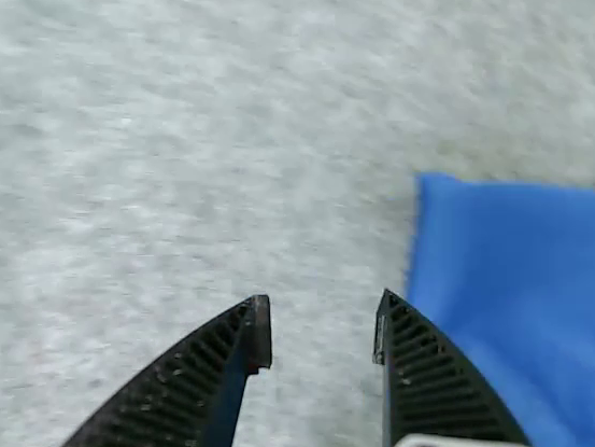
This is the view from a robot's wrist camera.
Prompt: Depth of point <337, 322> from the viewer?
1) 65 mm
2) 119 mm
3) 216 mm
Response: 3

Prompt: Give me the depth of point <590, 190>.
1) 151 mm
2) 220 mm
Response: 2

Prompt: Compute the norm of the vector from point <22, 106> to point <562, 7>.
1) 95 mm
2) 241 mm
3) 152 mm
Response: 2

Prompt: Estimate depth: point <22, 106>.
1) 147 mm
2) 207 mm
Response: 2

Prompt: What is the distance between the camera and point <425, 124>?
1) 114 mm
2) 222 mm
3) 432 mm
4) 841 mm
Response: 2

